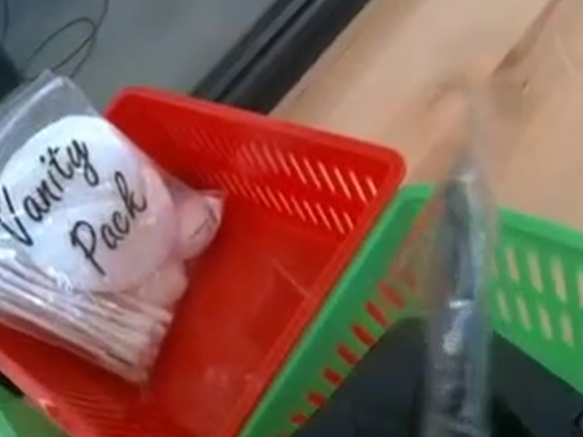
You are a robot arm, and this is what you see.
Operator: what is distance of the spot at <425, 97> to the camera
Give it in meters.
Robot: 0.280 meters from the camera.
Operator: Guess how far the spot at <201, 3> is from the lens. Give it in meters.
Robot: Close to 2.322 meters.
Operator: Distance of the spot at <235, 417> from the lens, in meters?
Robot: Maybe 0.163 meters.
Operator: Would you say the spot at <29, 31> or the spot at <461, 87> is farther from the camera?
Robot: My answer is the spot at <29, 31>.
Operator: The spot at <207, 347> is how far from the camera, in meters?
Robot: I'd estimate 0.256 meters.
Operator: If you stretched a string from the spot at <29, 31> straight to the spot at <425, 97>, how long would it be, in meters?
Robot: Just about 2.920 meters.
